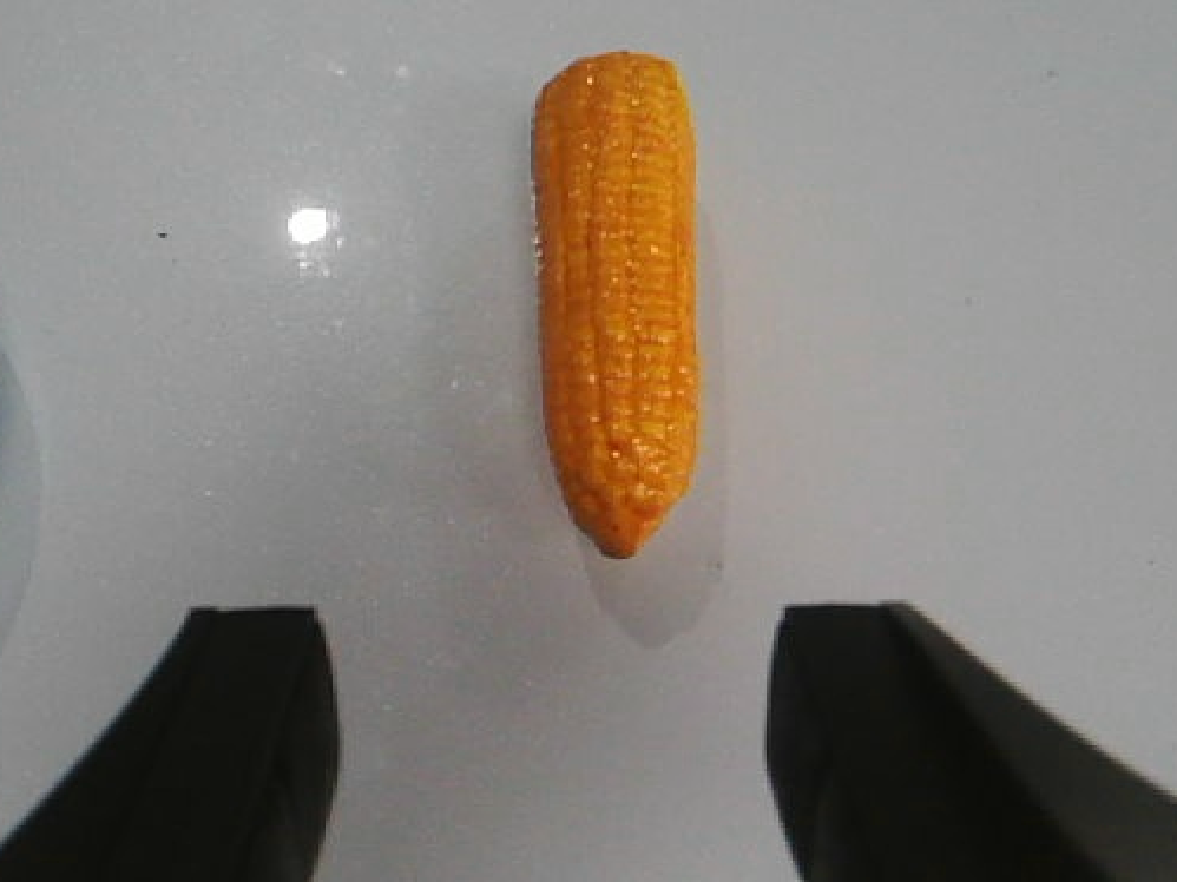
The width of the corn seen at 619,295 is 4 cm.
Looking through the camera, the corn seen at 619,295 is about 28 cm away.
